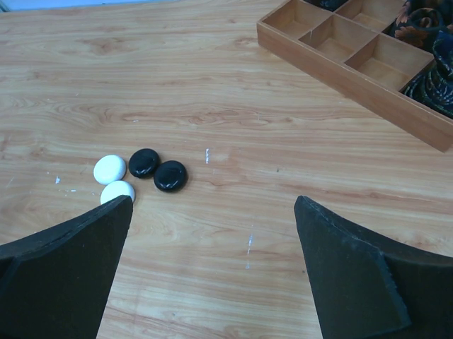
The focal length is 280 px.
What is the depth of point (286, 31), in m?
0.50
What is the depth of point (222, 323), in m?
0.31
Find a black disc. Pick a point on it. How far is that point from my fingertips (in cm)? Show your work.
Where the fingertips would meet: pixel (212, 203), depth ≈ 14.9 cm
Black disc: pixel (170, 176), depth ≈ 38.9 cm
Forward = object depth − fingertip depth = 38.9 − 14.9 = 24.0 cm
Right of the fingertips ≈ -6.9 cm
Down from the fingertips ≈ -0.8 cm
Total distance = √(forward² + right² + down²) = √(24.0² + (-6.9)² + (-0.8)²) = 25.0 cm
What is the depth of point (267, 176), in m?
0.38
